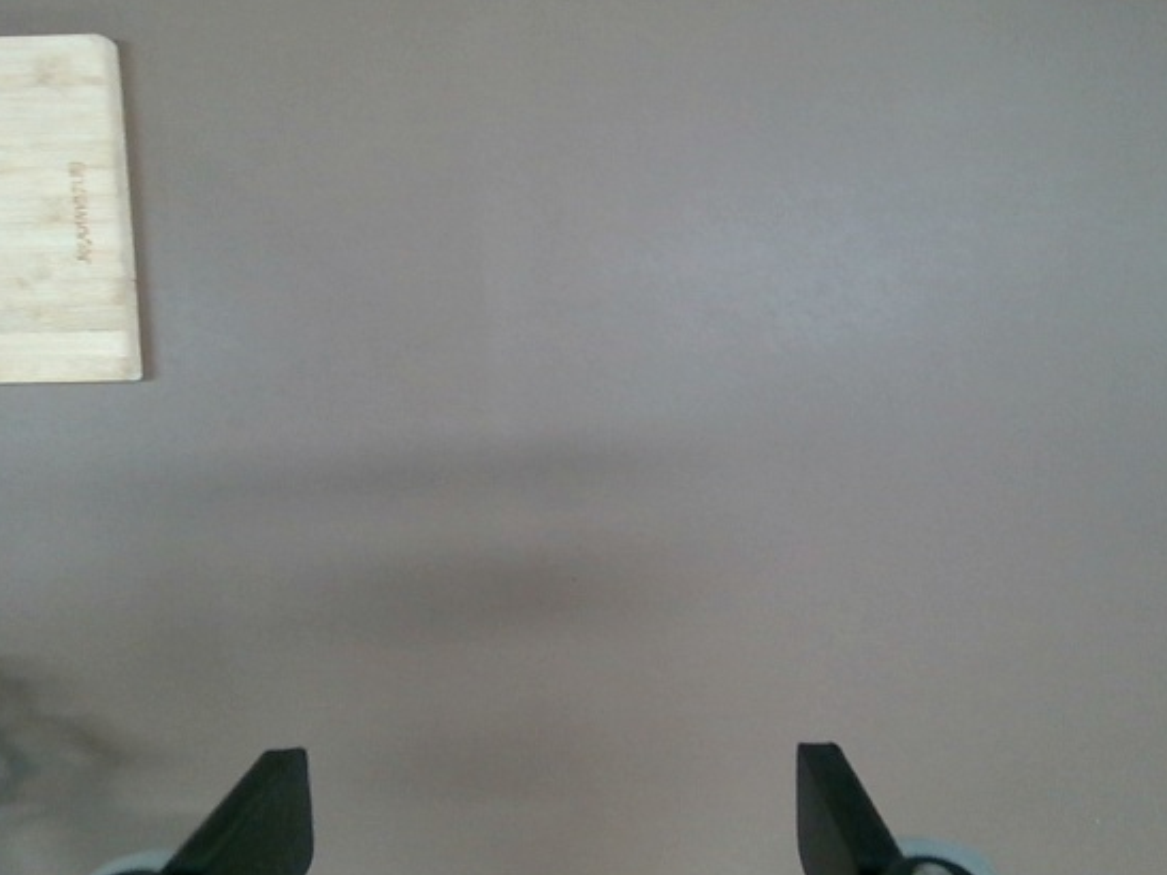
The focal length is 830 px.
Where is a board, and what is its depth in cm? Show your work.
Position in the image: (28, 235)
Edge pixels: (25, 36), (32, 379)
Apparent span = √((32 − 25)² + (379 − 36)²) = 343 px
True span ≈ 24.2 cm
Distance from the camera = focal length × true span ÷ apparent span = 830 × 24.2 ÷ 343 = 58.6 cm
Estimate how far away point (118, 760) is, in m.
0.652
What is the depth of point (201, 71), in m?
0.582
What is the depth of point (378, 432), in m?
0.606
